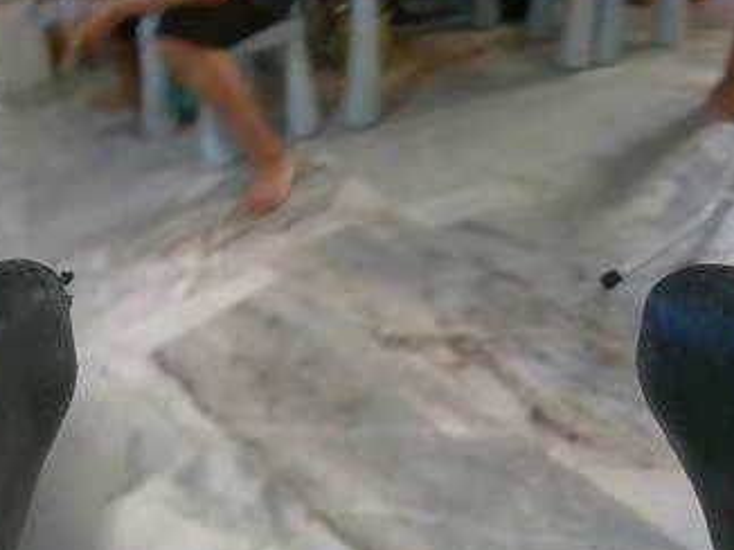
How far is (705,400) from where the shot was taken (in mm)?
94

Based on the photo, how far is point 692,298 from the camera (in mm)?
98

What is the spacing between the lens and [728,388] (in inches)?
3.55

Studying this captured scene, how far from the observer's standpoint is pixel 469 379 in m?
1.43

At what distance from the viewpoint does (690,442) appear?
0.10 m

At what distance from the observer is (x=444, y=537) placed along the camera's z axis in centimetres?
117.4

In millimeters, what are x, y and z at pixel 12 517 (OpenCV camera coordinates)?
(-33, 22, 82)

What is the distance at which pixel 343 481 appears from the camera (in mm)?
1252

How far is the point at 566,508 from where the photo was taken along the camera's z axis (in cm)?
121.6

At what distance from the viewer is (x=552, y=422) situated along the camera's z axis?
135.0cm
